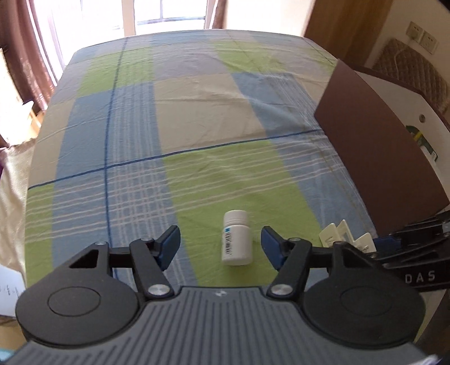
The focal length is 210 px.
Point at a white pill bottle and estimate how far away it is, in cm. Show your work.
Location: (236, 241)
Edge pixels: (237, 209), (237, 265)
Size in the image = 265 − 209 = 56 px
Physical size ≈ 5.0 cm
Depth = focal length × physical size / size in the image = 210 × 5.0 / 56 = 18.8 cm
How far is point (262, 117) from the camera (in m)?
0.30
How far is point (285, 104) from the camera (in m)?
0.33
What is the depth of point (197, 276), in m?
0.17
